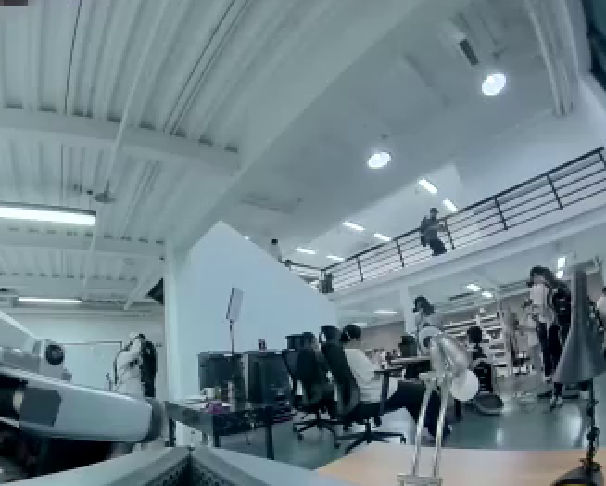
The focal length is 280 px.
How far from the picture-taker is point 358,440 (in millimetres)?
2263

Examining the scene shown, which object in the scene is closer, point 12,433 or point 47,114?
point 12,433

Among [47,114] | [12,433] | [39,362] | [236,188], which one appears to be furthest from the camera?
[236,188]

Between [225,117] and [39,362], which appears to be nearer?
[39,362]

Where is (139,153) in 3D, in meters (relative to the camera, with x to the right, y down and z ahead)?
(-1.106, -0.711, 1.818)

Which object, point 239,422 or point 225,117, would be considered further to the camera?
point 225,117

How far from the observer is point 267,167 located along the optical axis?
2.337 meters

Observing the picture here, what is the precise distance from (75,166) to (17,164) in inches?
19.71

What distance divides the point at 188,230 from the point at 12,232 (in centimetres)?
219.0

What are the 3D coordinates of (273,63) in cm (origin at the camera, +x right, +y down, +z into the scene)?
(-11.5, -112.1, 173.2)

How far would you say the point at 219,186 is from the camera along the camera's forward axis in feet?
8.292

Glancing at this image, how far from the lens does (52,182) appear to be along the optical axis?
189.6 centimetres

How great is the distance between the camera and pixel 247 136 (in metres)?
2.241

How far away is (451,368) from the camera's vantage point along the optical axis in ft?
1.285

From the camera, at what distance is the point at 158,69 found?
59.32 inches

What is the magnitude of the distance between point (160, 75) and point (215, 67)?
0.340m

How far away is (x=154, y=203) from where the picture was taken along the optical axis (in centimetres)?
267.5

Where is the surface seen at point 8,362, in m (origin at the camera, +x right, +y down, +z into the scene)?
(-0.168, 0.062, 0.092)

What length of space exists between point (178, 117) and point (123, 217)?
59.21 inches

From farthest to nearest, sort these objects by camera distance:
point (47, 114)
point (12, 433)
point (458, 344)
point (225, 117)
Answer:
point (225, 117) → point (47, 114) → point (458, 344) → point (12, 433)

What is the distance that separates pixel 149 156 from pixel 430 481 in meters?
2.258

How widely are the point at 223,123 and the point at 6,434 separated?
227.2cm

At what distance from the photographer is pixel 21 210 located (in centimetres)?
160.2
